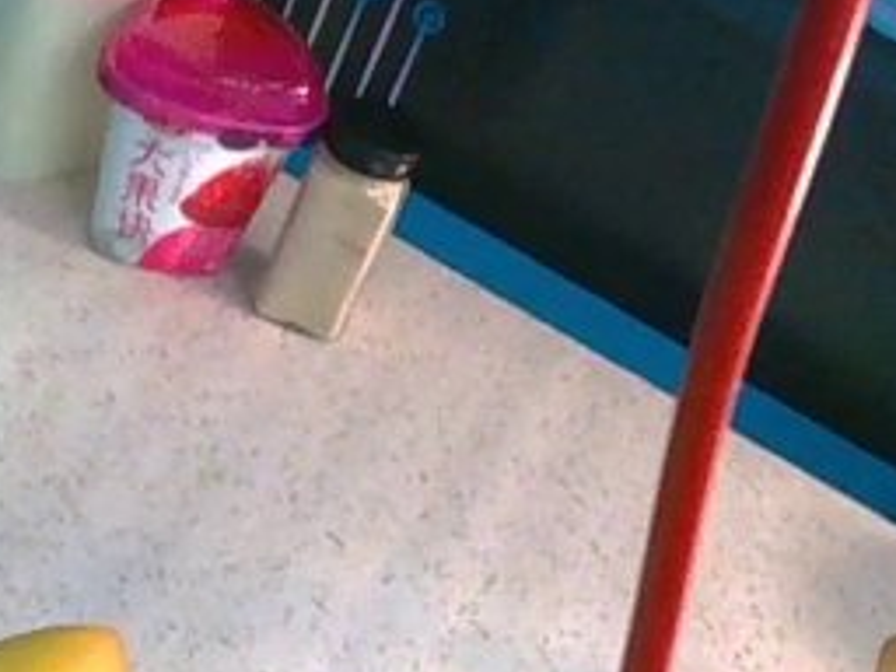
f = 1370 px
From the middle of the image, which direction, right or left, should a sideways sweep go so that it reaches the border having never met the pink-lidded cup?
right
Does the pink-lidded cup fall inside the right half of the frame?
no
